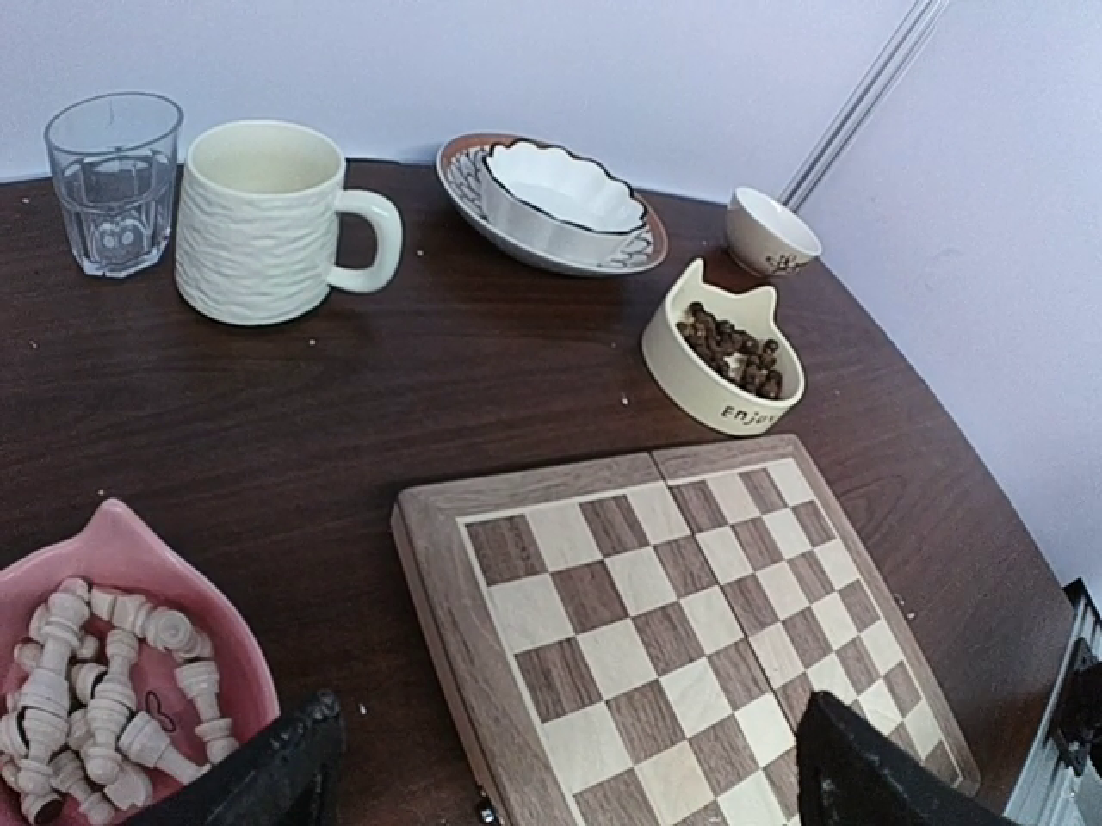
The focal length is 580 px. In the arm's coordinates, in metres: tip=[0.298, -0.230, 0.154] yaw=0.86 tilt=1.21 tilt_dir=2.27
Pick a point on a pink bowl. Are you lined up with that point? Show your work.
Pink bowl: pixel (116, 551)
Where the gripper would land if lowered vertically: (427, 798)
Gap right in the image ~ -0.132 m
Gap up in the image ~ 0.050 m
Image right, in the arm's axes = (cos(yaw), sin(yaw)) = (cos(0.86), sin(0.86)) = (0.652, 0.758)
Image up, in the arm's axes = (-sin(yaw), cos(yaw)) = (-0.758, 0.652)
Move = gap right * image right + gap up * image up = -0.132 * (0.652, 0.758) + 0.050 * (-0.758, 0.652) = (-0.124, -0.067) m
Goal = tip + move = (0.298, -0.230) + (-0.124, -0.067) = (0.174, -0.297) m
Length of the move = sqrt((-0.124)**2 + (-0.067)**2) = 0.141 m
Lined up (within 0.02 m)? 0.141 >= 0.02, so no
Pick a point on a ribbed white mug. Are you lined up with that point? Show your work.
Ribbed white mug: pixel (231, 193)
Where the gripper would land if lowered vertically: (427, 798)
Gap right in the image ~ -0.156 m
Gap up in the image ~ 0.212 m
Image right, in the arm's axes = (cos(yaw), sin(yaw)) = (cos(0.86), sin(0.86)) = (0.652, 0.758)
Image up, in the arm's axes = (-sin(yaw), cos(yaw)) = (-0.758, 0.652)
Move = gap right * image right + gap up * image up = -0.156 * (0.652, 0.758) + 0.212 * (-0.758, 0.652) = (-0.262, 0.020) m
Goal = tip + move = (0.298, -0.230) + (-0.262, 0.020) = (0.036, -0.210) m
Length of the move = sqrt((-0.262)**2 + 0.020**2) = 0.263 m
Lined up (within 0.02 m)? 0.263 >= 0.02, so no
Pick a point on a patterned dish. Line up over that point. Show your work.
Patterned dish: pixel (460, 167)
Where the gripper would land if lowered vertically: (427, 798)
Gap right in the image ~ -0.059 m (as if seen from straight overhead; perspective puts the point's pixel right of the landing spot)
Gap up in the image ~ 0.409 m
Image right, in the arm's axes = (cos(yaw), sin(yaw)) = (cos(0.86), sin(0.86)) = (0.652, 0.758)
Image up, in the arm's axes = (-sin(yaw), cos(yaw)) = (-0.758, 0.652)
Move = gap right * image right + gap up * image up = -0.059 * (0.652, 0.758) + 0.409 * (-0.758, 0.652) = (-0.348, 0.222) m
Goal = tip + move = (0.298, -0.230) + (-0.348, 0.222) = (-0.050, -0.008) m
Length of the move = sqrt((-0.348)**2 + 0.222**2) = 0.413 m
Lined up already (within 0.02 m)? 0.413 >= 0.02, so no
